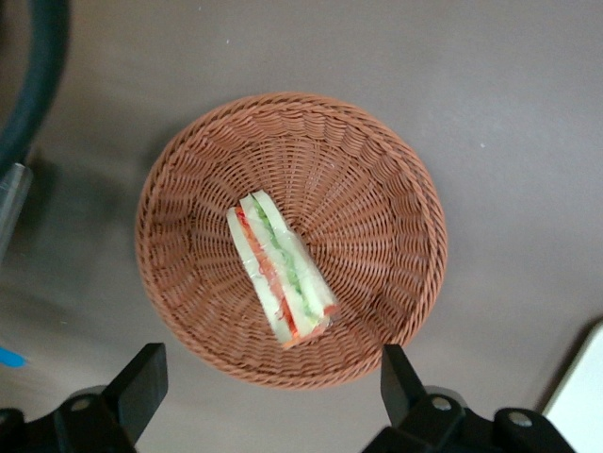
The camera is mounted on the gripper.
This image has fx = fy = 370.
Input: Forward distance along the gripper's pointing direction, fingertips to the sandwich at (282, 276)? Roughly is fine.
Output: about 5 inches
